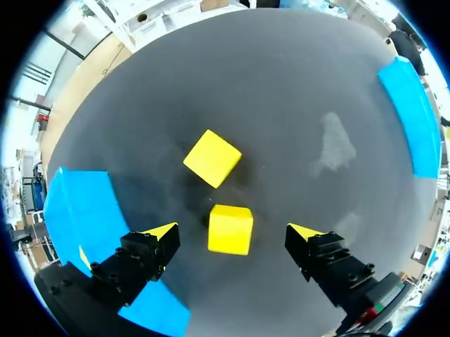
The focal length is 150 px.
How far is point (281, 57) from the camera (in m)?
0.13
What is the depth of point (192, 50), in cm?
12.9
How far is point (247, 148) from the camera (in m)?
0.13
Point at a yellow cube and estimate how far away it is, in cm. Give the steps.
Position in the image: (213, 157)
Edge pixels: (195, 145), (229, 171)
Size in pixels = √((229 - 195)² + (171 - 145)²) = 43 px
True size ≈ 3.0 cm
Distance from the camera = focal length × true size / size in pixels = 150 × 3.0 / 43 = 10.5 cm
